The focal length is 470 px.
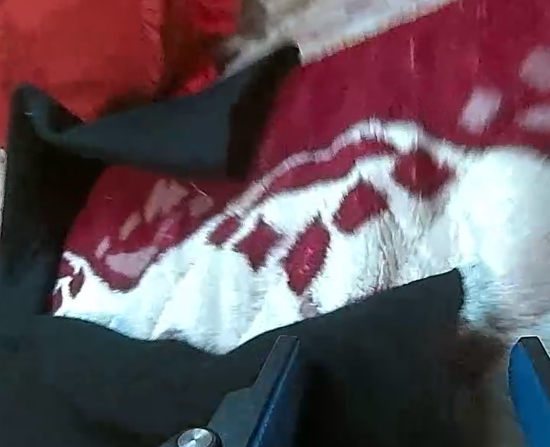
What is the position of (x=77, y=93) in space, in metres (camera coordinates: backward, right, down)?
(-0.440, -0.209, -0.128)

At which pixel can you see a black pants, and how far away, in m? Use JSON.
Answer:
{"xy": [366, 420], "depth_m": 0.127}

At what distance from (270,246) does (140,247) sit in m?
0.115

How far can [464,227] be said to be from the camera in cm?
15.7

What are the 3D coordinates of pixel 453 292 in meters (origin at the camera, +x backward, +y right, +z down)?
(-0.138, 0.055, 0.022)

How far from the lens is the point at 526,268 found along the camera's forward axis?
136mm

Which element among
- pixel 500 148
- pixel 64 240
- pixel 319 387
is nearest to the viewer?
pixel 319 387

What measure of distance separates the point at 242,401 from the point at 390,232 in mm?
101

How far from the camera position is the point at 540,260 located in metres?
0.134

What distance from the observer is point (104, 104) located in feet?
1.479

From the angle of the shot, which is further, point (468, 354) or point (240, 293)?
point (240, 293)

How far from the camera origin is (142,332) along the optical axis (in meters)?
0.248

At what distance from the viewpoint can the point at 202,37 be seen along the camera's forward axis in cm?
42.5

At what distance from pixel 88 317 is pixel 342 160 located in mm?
203

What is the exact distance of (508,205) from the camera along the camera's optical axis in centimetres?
14.9

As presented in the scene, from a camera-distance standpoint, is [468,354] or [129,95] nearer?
[468,354]

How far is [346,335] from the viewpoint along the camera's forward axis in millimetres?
139

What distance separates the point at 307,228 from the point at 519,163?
0.312 feet
